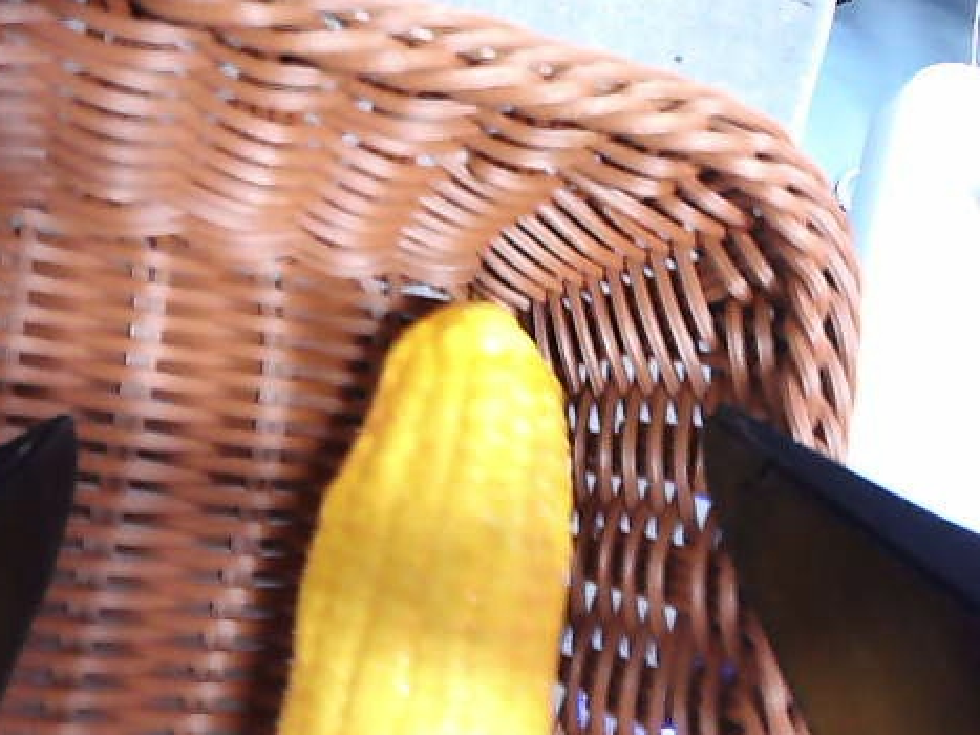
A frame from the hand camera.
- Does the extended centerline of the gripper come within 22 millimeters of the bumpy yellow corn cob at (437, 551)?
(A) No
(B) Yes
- (A) No
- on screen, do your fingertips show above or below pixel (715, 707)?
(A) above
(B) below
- (A) above
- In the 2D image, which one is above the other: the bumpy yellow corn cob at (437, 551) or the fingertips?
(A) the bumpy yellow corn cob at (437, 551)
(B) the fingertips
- (B) the fingertips
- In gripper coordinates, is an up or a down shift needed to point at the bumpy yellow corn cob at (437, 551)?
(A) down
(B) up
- (A) down
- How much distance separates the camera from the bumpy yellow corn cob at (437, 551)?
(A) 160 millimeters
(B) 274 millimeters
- (A) 160 millimeters
